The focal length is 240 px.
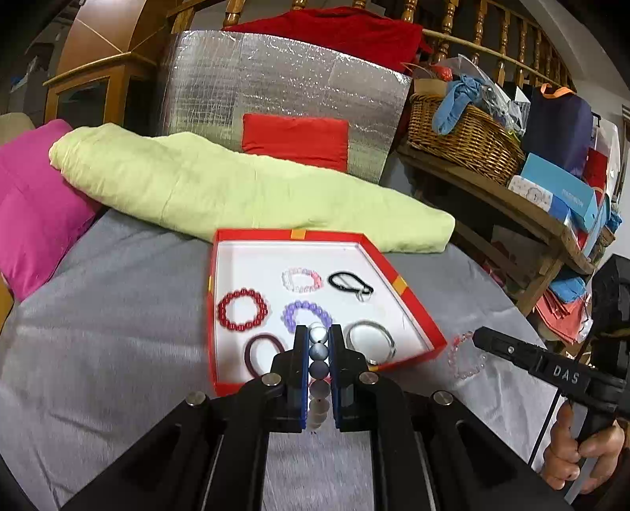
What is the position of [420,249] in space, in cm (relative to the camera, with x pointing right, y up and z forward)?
(24.5, 1.6, 53.0)

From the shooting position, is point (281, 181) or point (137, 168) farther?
point (281, 181)

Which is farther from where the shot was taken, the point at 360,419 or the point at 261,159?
the point at 261,159

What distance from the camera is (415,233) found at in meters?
0.505

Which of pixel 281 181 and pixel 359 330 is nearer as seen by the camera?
pixel 359 330

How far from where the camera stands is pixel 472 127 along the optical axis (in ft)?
1.894

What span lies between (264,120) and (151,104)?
47.4 cm

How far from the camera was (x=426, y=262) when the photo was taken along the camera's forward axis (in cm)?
51.7

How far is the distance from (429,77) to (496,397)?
98.0cm

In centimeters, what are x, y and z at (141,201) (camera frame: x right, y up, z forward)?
(-27.1, 8.9, 30.4)

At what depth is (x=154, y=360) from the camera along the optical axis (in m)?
0.184

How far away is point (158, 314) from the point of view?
9.16 inches

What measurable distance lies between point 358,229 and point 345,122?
64.8cm

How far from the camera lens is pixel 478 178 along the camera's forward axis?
0.593 m

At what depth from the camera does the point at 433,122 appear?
0.587 meters

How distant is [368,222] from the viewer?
484mm

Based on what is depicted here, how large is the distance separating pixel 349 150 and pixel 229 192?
0.738 metres

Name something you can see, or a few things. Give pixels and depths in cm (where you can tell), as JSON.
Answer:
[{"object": "maroon band", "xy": [264, 353]}, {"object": "pale green folded quilt", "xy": [235, 188], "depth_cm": 39.9}, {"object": "wicker basket", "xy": [461, 136], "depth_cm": 61.1}, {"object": "silver bangle", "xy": [371, 340]}, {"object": "red cushion", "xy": [295, 140], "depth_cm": 82.7}, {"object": "black cord", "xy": [350, 283]}]
